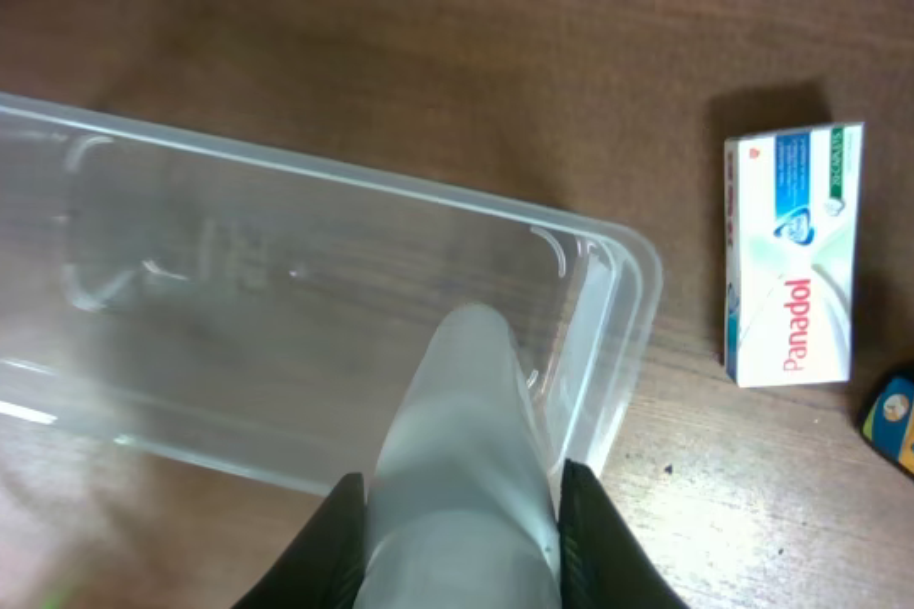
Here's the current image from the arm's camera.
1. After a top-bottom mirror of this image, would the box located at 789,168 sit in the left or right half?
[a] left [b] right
b
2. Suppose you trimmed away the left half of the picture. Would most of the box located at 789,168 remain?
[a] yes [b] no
a
